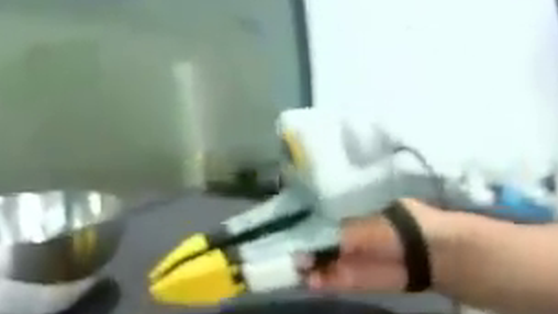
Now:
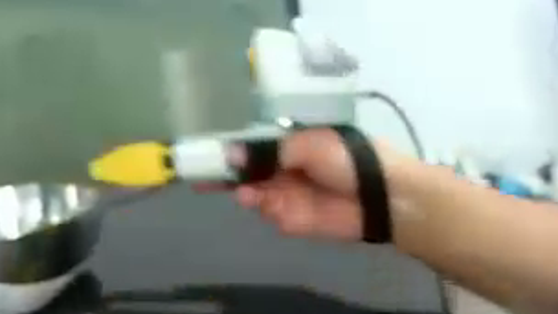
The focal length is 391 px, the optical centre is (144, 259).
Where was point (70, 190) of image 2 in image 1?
[93, 196]
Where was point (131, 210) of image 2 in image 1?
[151, 217]
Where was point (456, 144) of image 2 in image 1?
[461, 157]
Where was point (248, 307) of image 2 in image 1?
[264, 309]
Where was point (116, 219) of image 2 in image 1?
[138, 225]
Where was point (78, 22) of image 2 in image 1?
[90, 33]
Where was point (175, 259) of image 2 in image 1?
hidden
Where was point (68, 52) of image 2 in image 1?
[81, 62]
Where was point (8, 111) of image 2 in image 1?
[22, 119]
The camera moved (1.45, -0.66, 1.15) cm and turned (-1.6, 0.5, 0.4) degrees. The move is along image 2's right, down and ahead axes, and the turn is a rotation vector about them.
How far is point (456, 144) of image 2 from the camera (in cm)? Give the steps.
In image 1: (461, 157)
Lens distortion: too large to triangulate
Depth: about 102.3 cm
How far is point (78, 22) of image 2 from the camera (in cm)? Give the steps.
In image 1: (90, 33)
Lens distortion: too large to triangulate
Depth: about 71.5 cm
